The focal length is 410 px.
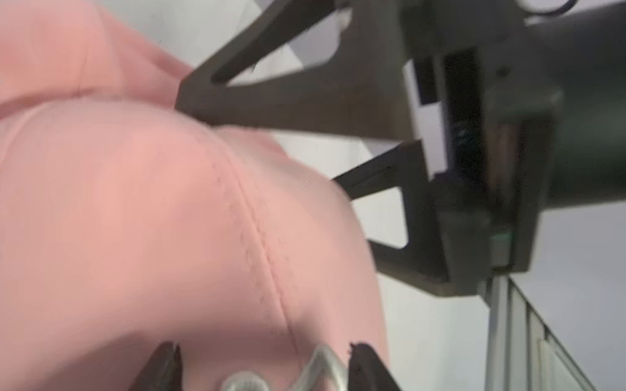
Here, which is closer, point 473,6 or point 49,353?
point 49,353

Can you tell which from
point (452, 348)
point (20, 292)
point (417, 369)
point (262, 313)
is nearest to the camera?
point (20, 292)

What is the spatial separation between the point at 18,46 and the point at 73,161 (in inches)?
2.32

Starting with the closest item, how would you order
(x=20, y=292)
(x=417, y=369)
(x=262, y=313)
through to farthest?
1. (x=20, y=292)
2. (x=262, y=313)
3. (x=417, y=369)

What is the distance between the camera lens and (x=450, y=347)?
1.183ft

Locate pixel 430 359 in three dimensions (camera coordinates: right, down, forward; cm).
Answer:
(8.4, 11.0, 33.4)

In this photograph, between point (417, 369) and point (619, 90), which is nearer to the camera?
point (619, 90)

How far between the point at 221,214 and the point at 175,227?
0.037 feet

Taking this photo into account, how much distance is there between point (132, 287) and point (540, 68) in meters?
0.106

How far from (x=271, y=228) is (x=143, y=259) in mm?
32

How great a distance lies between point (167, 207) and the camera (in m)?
0.098

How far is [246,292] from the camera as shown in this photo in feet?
0.333

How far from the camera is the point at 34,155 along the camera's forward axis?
8.6cm

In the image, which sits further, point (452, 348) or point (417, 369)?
point (452, 348)

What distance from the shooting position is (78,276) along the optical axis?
8.7 centimetres

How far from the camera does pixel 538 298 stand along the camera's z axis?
0.493 m

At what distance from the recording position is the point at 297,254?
111mm

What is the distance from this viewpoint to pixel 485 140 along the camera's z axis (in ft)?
0.384

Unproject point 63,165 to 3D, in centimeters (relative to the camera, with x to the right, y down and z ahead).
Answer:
(-5.6, -0.6, 8.8)

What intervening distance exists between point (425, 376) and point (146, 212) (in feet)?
0.912

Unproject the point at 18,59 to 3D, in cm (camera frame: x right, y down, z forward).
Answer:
(-9.2, -3.9, 11.5)

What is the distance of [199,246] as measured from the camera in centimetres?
10.0

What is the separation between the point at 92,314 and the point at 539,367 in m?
0.459
